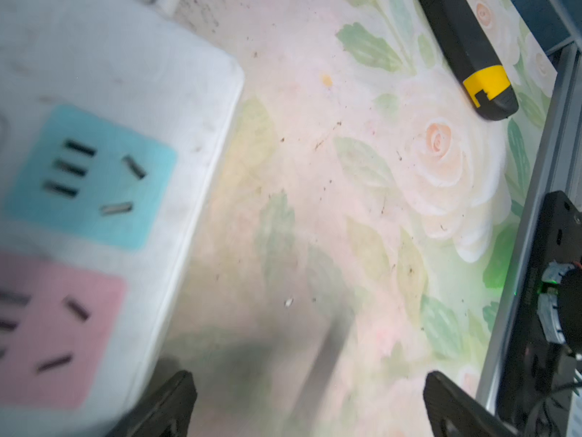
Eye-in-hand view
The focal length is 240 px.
Input: Do I correct left or right to get aligned with the yellow-and-black utility knife at 468,56?
Output: I'd say right.
Input: How far must I push the gripper forward so the fingertips line up with the yellow-and-black utility knife at 468,56?
Output: 161 millimeters or so.
